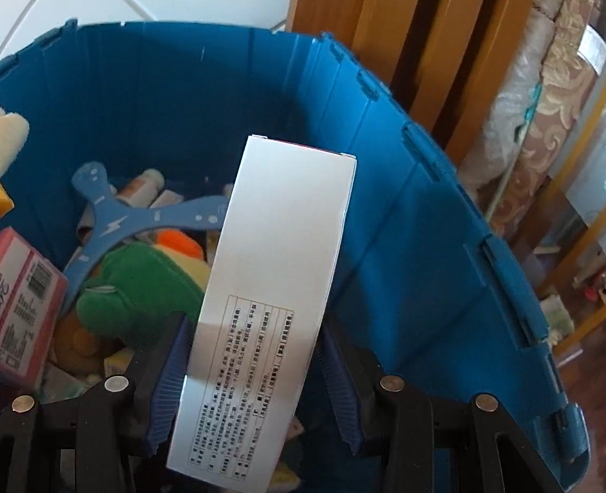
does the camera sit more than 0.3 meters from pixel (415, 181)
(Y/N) N
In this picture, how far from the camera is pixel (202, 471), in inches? 4.0 inches
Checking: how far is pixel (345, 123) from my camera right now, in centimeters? 31.4 centimeters
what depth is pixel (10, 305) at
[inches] 6.8 inches
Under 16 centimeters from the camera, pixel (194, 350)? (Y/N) Y
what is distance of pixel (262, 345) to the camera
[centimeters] 11.2 centimeters
